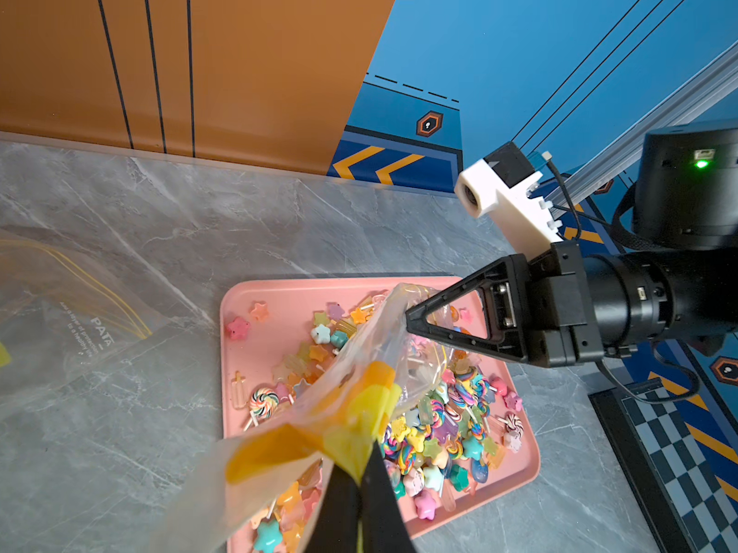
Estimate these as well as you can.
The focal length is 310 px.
(1) The pink tray near <291, 296> and the candies near <449, 422>: distance?
[A] 48.6cm
[B] 22.7cm
Solution: [B] 22.7cm
(2) How much farther from the camera is the point at <435, 75> than the point at <281, 525>?
[A] 23.3cm
[B] 15.5cm
Solution: [B] 15.5cm
(3) How far does the camera sit from the candies near <449, 422>?
[A] 55.0cm
[B] 35.5cm
[C] 85.4cm
[D] 132.6cm
Solution: [B] 35.5cm
(4) From where the camera stands, is the point at <638, 278> or the point at <2, 208> closer?
[A] the point at <638, 278>
[B] the point at <2, 208>
Solution: [A] the point at <638, 278>
(5) Let me know the depth of the pink tray near <291, 296>.
[A] 19.3cm
[B] 37.6cm
Solution: [B] 37.6cm
(6) Estimate how far from the lens the point at <567, 272> is.
[A] 9.8cm
[B] 33.9cm
[C] 63.0cm
[D] 18.2cm
Solution: [D] 18.2cm
(7) Find the real distance, not the image one, between the point at <435, 75> and the point at <638, 278>.
[A] 35.4cm
[B] 73.6cm
[C] 17.0cm
[D] 153.0cm
Solution: [A] 35.4cm
(8) Could you work out the distance between the point at <281, 525> and the point at <258, 187>?
[A] 82.1cm
[B] 36.9cm
[C] 55.0cm
Solution: [B] 36.9cm
